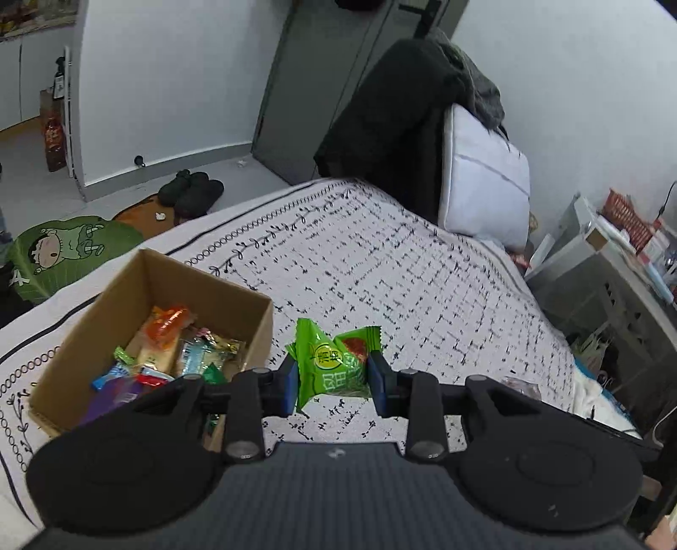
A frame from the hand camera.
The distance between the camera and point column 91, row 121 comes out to 77.7cm.
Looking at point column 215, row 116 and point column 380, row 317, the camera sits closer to point column 380, row 317.
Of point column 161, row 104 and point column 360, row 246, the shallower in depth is point column 360, row 246.
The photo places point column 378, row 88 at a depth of 55.2cm.
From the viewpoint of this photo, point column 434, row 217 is 61.2cm away.
